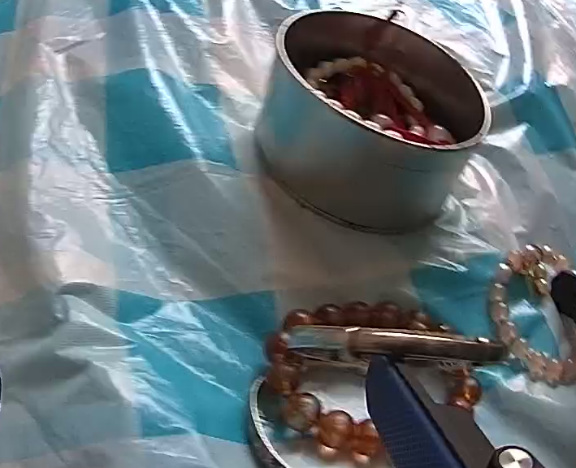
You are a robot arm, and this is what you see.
Query: Could you check which is nearer to the camera, pixel [384, 93] or pixel [111, 458]?
Result: Pixel [111, 458].
Query: How far does pixel [191, 327] lie from the point of view of this shot? [centimetres]
Result: ~15.8 cm.
Query: Please determine how far apart pixel [357, 179] and pixel [257, 429] are. [centimetres]
Result: ~9.8 cm.
Query: What's the depth to pixel [357, 179]? [centimetres]
Result: ~18.7 cm.
Query: Is pixel [423, 71] in front of pixel [368, 452], as seen from the camera? Write 1 for yes and 0 for no.
Result: 0
